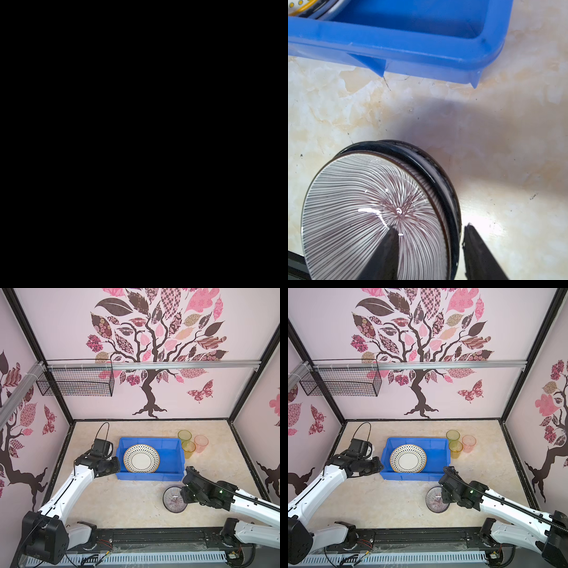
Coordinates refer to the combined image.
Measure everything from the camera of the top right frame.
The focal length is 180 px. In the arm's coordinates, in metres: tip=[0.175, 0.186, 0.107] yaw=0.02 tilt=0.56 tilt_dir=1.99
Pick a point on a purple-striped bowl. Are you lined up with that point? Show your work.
Purple-striped bowl: at (363, 217)
Going straight down, the gripper lands at: (450, 188)
Error right in the image ≈ -0.070 m
Error up in the image ≈ -0.014 m
Image right, in the arm's axes = (cos(yaw), sin(yaw)) = (cos(0.02), sin(0.02)) = (1.000, 0.020)
Image up, in the arm's axes = (-sin(yaw), cos(yaw)) = (-0.020, 1.000)
Move = error right × image right + error up × image up = -0.070 × (1.000, 0.020) + (-0.014) × (-0.020, 1.000) = (-0.070, -0.015) m
Target = tip + move = (0.175, 0.186) + (-0.070, -0.015) = (0.105, 0.171) m
Distance to move = √((-0.070)² + (-0.015)²) = 0.072 m
Lined up (within 0.02 m)? 0.072 ≥ 0.02, so no
